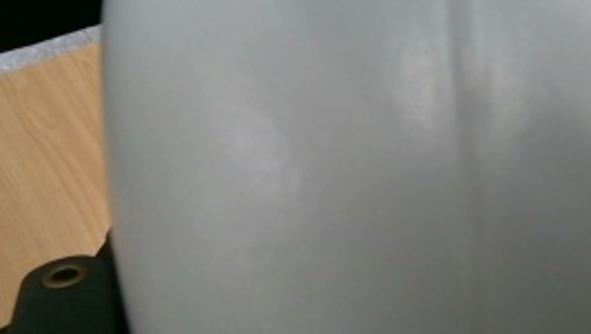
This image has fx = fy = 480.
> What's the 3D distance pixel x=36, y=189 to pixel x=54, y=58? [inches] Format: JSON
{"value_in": 7.1}
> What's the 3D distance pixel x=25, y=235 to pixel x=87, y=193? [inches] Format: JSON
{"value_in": 2.2}
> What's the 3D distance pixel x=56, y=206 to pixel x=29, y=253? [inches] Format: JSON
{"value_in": 1.7}
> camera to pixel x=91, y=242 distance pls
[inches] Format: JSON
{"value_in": 14.6}
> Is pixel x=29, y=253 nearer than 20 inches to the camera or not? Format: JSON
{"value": true}
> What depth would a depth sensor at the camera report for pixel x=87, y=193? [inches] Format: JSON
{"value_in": 15.7}
